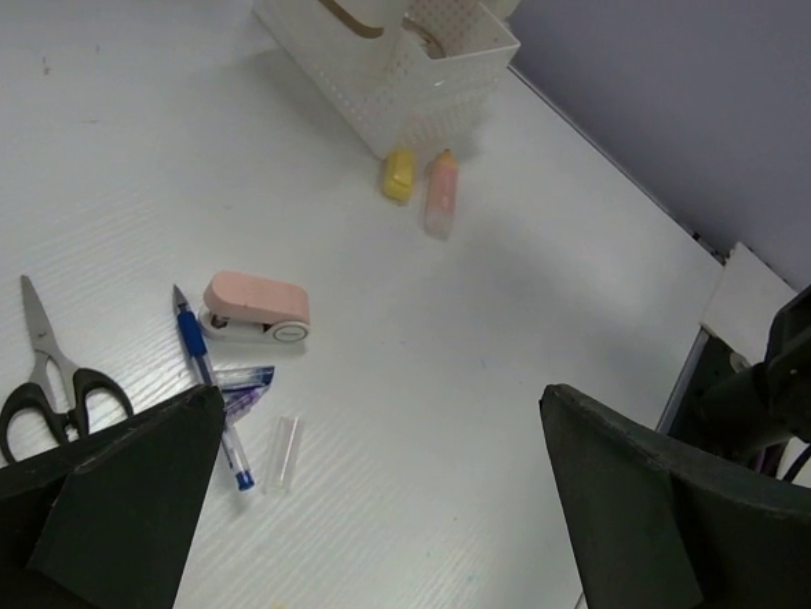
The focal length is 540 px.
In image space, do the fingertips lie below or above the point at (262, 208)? below
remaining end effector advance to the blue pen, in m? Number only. 0.117
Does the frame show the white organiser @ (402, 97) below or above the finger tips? above
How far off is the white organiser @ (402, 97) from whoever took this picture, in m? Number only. 0.413
